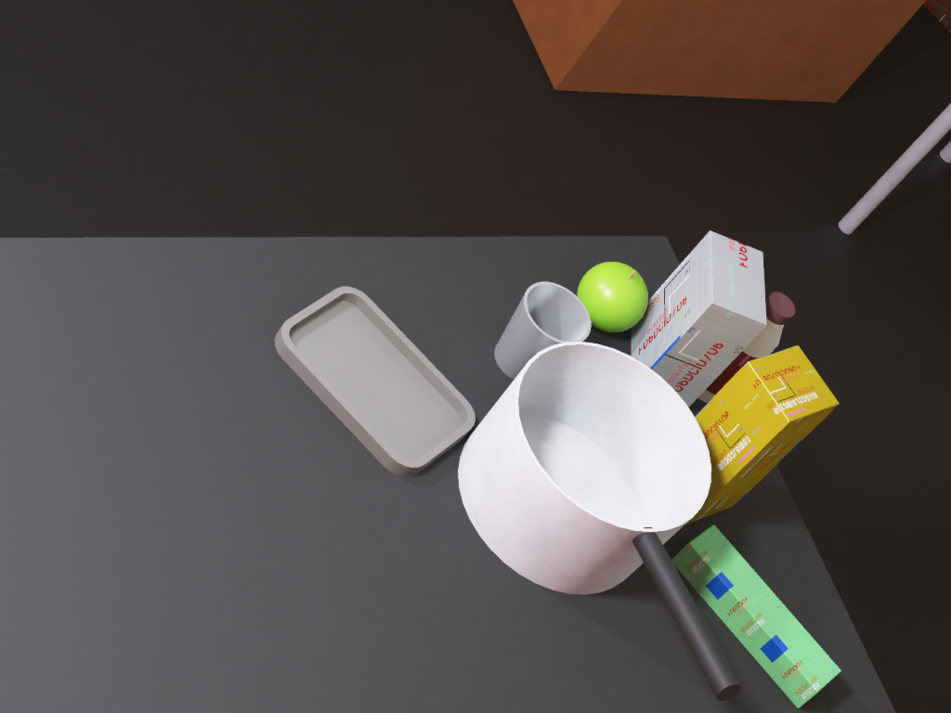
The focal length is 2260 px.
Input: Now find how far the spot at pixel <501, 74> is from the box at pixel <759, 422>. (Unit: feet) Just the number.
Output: 5.5
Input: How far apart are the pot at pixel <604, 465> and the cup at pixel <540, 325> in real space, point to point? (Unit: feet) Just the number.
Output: 0.5
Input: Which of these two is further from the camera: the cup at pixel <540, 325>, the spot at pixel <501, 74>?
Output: spot at pixel <501, 74>
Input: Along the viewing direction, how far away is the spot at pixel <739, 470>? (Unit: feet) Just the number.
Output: 6.8
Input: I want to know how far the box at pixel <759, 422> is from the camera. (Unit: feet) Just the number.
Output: 6.7
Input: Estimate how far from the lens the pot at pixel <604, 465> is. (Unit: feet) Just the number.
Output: 7.0
